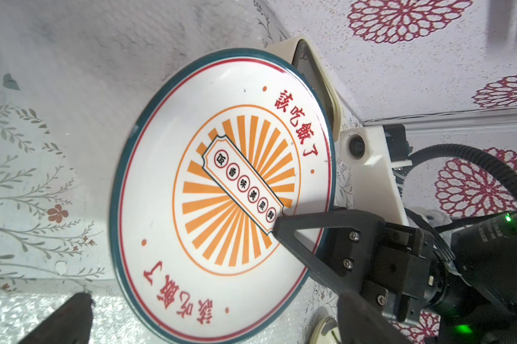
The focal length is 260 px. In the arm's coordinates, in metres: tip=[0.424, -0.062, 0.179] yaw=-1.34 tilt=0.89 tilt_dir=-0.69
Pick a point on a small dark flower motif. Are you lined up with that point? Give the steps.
Small dark flower motif: at (57, 213)
Where the gripper would land if lowered vertically: (144, 262)
Offset right in the image: about -0.016 m
Offset up in the image: about 0.013 m
Image right, in the arm's axes = (cos(yaw), sin(yaw)) = (cos(-1.34), sin(-1.34)) = (0.229, -0.973)
Image up, in the arm's axes = (-sin(yaw), cos(yaw)) = (0.973, 0.229)
Move = offset right * image right + offset up * image up = -0.016 * (0.229, -0.973) + 0.013 * (0.973, 0.229) = (0.009, 0.019) m
Goal = tip + move = (0.424, -0.062) + (0.009, 0.019) = (0.433, -0.043) m
Distance to move = sqrt(0.009^2 + 0.019^2) = 0.021 m
Lined up (within 0.02 m)? 0.021 >= 0.02, so no
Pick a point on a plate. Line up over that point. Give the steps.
Plate: at (227, 160)
Where the gripper would land if lowered vertically: (144, 262)
Offset right in the image: about 0.056 m
Offset up in the image: about 0.051 m
Image right, in the arm's axes = (cos(yaw), sin(yaw)) = (cos(-1.34), sin(-1.34)) = (0.229, -0.973)
Image up, in the arm's axes = (-sin(yaw), cos(yaw)) = (0.973, 0.229)
Move = offset right * image right + offset up * image up = 0.056 * (0.229, -0.973) + 0.051 * (0.973, 0.229) = (0.062, -0.043) m
Goal = tip + move = (0.424, -0.062) + (0.062, -0.043) = (0.486, -0.105) m
Distance to move = sqrt(0.062^2 + (-0.043)^2) = 0.075 m
Lined up already (within 0.02 m)? 0.075 >= 0.02, so no
